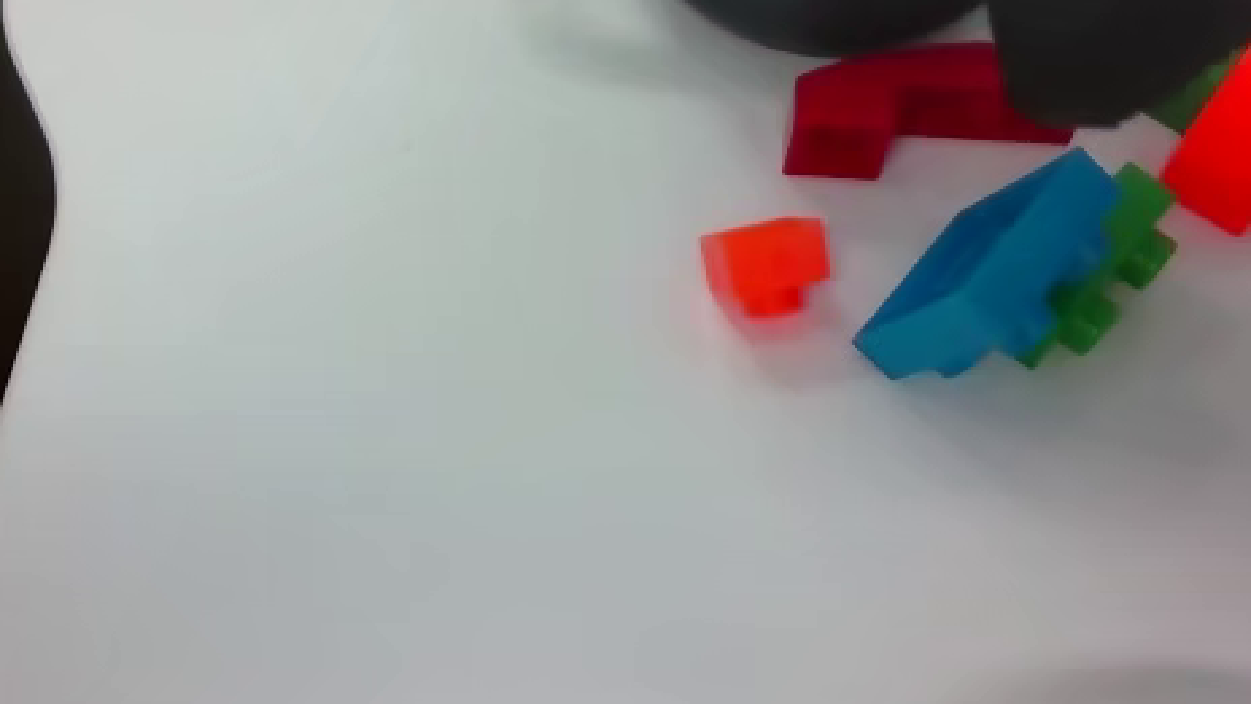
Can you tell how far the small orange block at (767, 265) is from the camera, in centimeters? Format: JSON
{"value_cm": 25.1}

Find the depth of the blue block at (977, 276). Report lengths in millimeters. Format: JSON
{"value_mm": 232}

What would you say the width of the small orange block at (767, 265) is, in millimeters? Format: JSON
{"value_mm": 19}

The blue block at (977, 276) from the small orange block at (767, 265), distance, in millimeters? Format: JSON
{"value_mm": 32}

